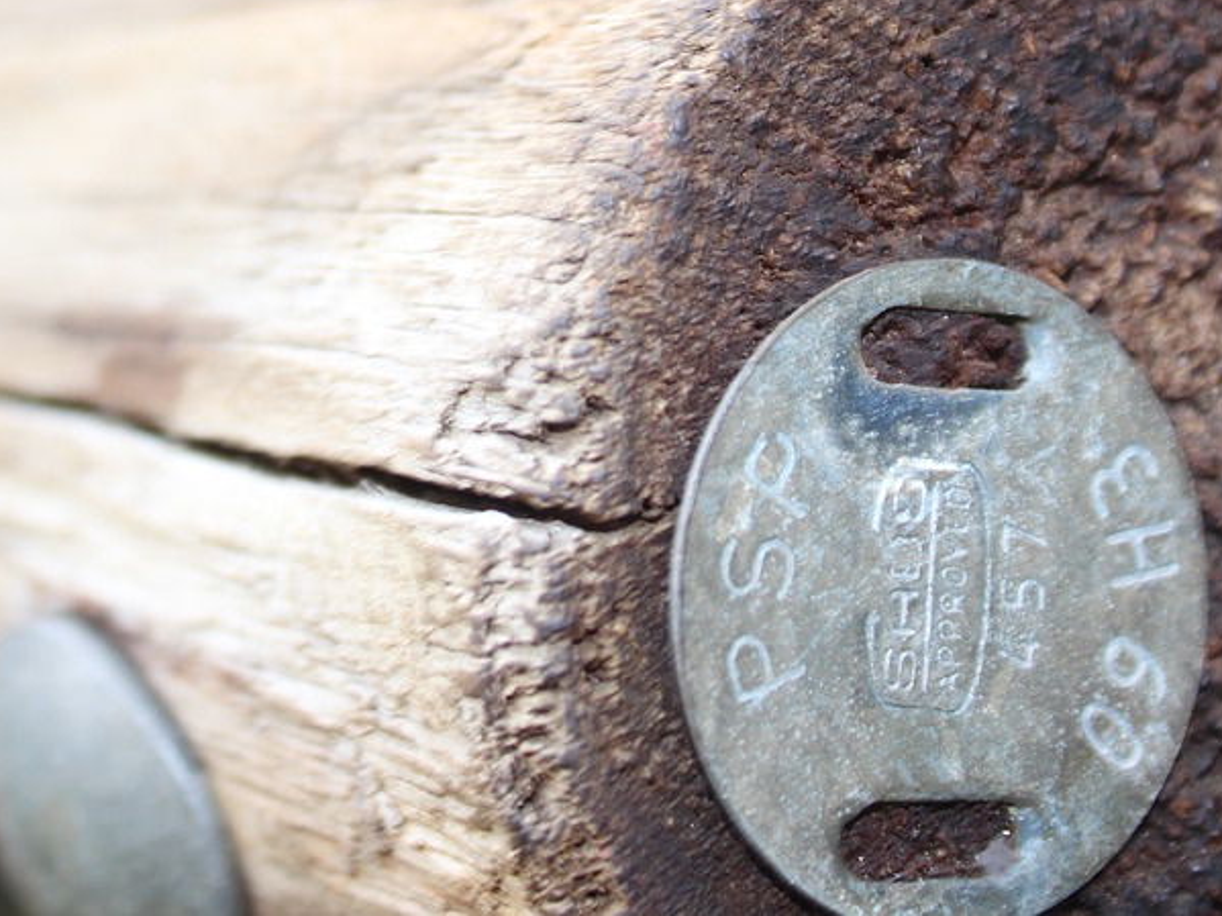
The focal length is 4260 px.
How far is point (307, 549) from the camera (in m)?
0.265
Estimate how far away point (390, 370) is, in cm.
26.1
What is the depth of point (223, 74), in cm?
29.3
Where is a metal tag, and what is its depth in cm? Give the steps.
Location: (939, 596)
Endpoints: (939, 262), (939, 908)
Apparent size = 908 - 262 = 646 px
Physical size ≈ 3.9 cm
Depth = focal length * physical size / apparent size = 4260 * 3.9 / 646 = 25.7 cm
